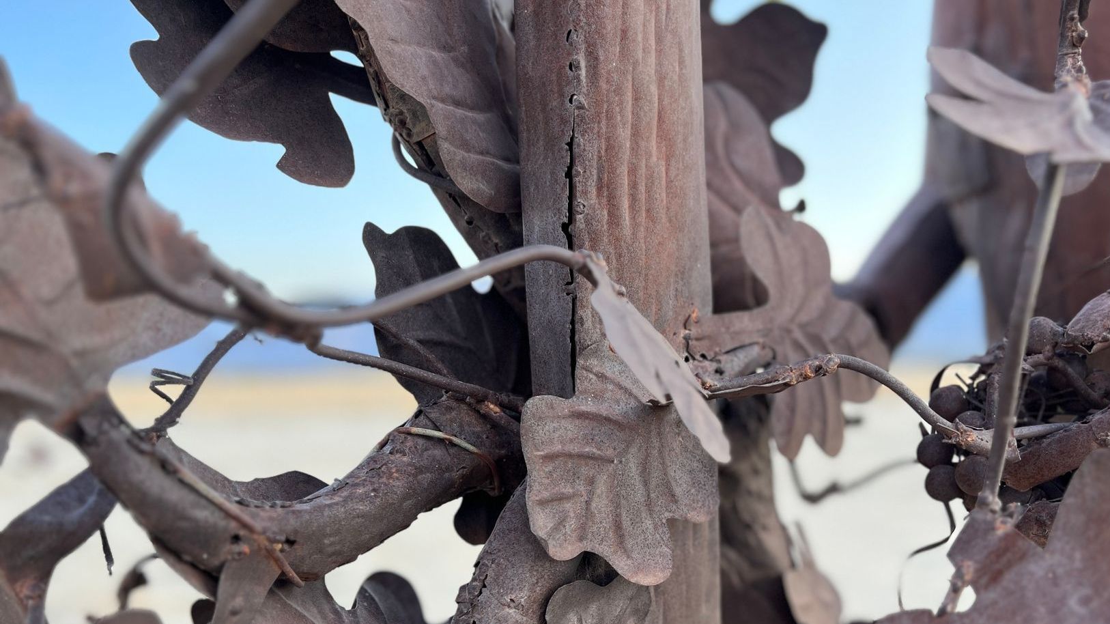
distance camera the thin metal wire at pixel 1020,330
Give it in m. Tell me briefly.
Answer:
The depth is 0.477 m.
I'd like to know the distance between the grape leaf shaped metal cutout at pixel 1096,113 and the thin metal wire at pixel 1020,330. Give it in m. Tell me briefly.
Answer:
Close to 0.087 m.
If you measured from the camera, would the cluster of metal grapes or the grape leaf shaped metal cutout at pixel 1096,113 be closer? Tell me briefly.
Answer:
It looks like the grape leaf shaped metal cutout is nearer.
